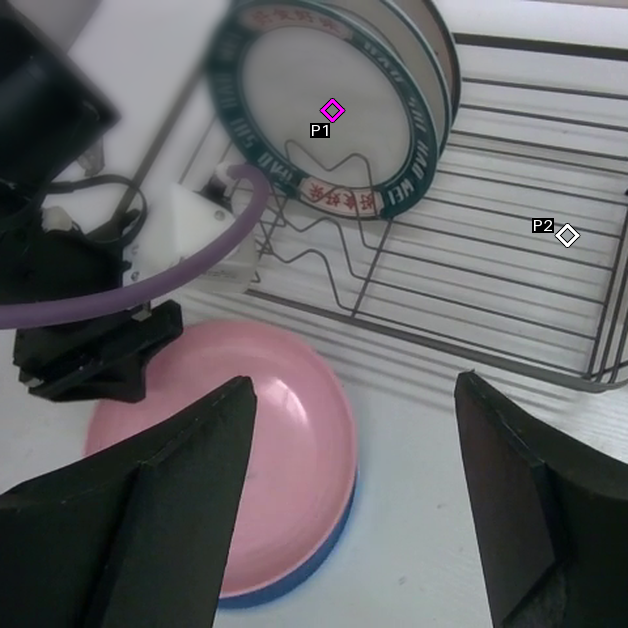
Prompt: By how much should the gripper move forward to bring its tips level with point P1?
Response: 302 millimeters

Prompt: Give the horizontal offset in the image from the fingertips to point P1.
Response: left by 22 millimeters

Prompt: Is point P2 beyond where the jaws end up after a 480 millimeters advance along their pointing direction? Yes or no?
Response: no

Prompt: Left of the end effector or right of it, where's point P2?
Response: right

